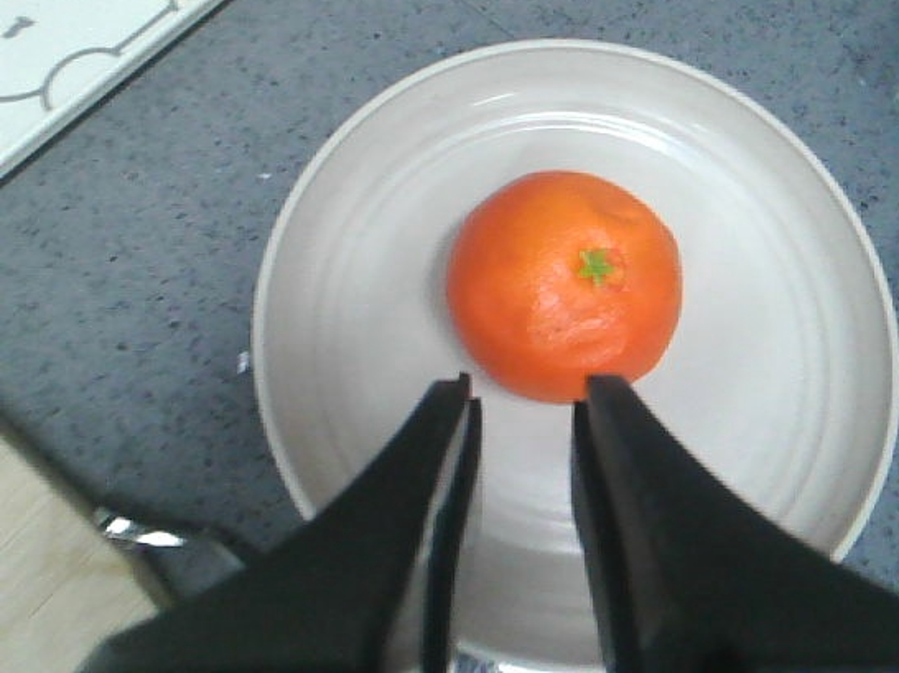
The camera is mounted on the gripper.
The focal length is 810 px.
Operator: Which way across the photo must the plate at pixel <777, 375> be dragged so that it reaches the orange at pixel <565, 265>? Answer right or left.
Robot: left
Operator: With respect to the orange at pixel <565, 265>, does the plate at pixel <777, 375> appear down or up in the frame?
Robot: down
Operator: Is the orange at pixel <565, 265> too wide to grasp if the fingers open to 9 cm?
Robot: nope
